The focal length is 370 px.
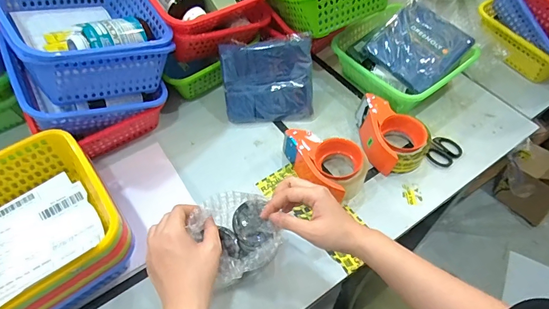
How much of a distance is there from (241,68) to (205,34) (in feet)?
0.285

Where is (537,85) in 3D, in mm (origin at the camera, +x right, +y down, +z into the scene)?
(530, -139, 741)

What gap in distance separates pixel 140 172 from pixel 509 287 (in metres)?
1.248

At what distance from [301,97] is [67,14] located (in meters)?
0.436

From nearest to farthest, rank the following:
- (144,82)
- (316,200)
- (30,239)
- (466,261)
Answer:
(316,200) < (30,239) < (144,82) < (466,261)

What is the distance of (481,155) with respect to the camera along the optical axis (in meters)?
0.663

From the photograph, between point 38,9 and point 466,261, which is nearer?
point 38,9

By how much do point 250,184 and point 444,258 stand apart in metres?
0.970

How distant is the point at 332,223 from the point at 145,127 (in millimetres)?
422

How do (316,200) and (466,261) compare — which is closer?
(316,200)

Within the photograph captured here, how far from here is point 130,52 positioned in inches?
21.93

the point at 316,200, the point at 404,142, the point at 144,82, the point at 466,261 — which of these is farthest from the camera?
the point at 466,261

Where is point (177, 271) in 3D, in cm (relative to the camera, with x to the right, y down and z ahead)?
(-10.0, 12.1, 37.9)

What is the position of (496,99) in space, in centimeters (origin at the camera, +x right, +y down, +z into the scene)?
(44.7, -11.0, 74.1)

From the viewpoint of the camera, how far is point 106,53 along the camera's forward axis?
1.760ft

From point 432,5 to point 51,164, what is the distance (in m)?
0.882

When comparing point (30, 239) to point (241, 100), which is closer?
point (30, 239)

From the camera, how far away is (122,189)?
0.638 metres

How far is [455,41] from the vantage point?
2.284ft

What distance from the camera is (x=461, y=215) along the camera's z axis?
4.539 ft

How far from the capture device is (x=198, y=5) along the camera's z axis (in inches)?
25.40

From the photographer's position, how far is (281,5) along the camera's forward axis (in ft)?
2.313

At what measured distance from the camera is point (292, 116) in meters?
0.728
